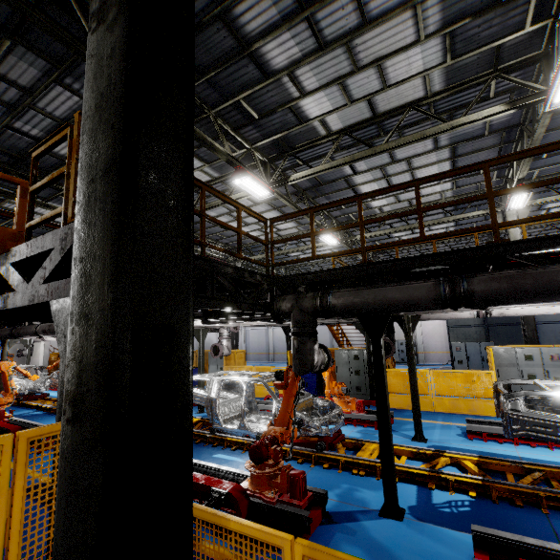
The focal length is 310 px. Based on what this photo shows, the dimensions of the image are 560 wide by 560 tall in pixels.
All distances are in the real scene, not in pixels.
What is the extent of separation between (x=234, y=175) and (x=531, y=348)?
39.3 ft

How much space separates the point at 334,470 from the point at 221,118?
9.51 metres

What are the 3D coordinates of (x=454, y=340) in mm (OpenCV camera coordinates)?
(10523, 3703, 18636)

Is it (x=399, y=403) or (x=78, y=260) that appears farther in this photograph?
(x=399, y=403)

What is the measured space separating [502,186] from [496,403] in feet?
36.7

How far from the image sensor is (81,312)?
53.8 inches

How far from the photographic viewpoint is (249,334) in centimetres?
3771

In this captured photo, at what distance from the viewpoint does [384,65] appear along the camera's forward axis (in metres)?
7.46

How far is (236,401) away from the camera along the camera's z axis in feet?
31.6

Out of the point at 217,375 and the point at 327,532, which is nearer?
the point at 327,532

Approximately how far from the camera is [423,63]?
7476mm

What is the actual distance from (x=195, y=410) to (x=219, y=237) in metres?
10.4

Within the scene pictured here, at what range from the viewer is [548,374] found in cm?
1077

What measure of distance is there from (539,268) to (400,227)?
12.2 m

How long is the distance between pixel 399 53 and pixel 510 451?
379 inches

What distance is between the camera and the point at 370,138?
10124mm

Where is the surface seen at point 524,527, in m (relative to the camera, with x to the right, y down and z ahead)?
(3.61, 3.67, 4.50)

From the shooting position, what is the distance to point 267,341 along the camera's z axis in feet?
119

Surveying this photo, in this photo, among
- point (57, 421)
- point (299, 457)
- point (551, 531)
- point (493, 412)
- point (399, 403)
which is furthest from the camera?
point (399, 403)

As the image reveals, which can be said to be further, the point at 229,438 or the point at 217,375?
the point at 217,375

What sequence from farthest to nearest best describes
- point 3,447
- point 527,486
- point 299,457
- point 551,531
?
point 299,457, point 527,486, point 551,531, point 3,447

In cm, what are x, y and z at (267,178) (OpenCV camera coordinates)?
(-47, -353, 1076)

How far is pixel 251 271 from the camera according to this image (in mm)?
5829
